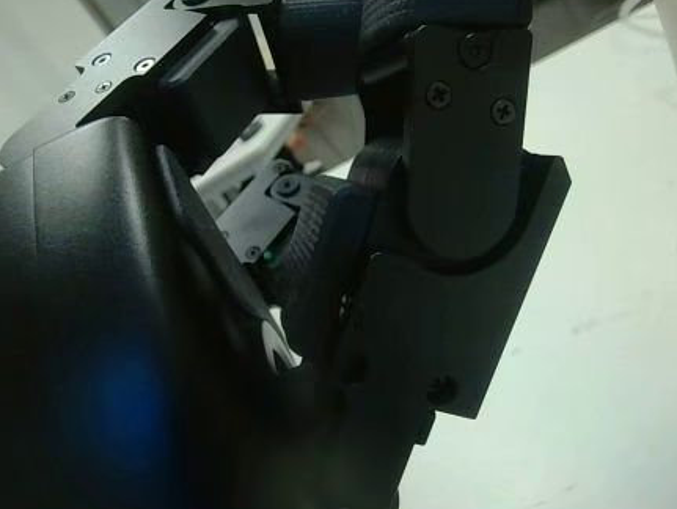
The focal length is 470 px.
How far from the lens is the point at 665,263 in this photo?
0.739 ft

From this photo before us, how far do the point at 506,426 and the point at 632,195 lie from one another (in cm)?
15.6

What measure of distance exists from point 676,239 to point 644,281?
0.029 meters

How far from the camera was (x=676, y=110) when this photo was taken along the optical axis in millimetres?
311

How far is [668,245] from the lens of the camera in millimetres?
233

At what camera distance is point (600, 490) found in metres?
0.167

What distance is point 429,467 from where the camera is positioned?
21.2cm

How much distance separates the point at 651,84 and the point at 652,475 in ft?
0.991

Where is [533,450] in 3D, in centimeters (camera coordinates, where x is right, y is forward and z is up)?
(7.6, 19.2, -7.7)

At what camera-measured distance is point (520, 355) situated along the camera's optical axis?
0.232 metres

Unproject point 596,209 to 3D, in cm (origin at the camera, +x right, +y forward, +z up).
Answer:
(14.9, 28.2, 2.6)

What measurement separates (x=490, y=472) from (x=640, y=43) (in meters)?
0.405

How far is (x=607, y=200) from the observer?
0.284 m

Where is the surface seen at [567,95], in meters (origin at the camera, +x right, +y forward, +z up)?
(0.201, 0.424, 0.141)

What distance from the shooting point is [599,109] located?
37.3cm

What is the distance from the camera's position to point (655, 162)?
284 millimetres
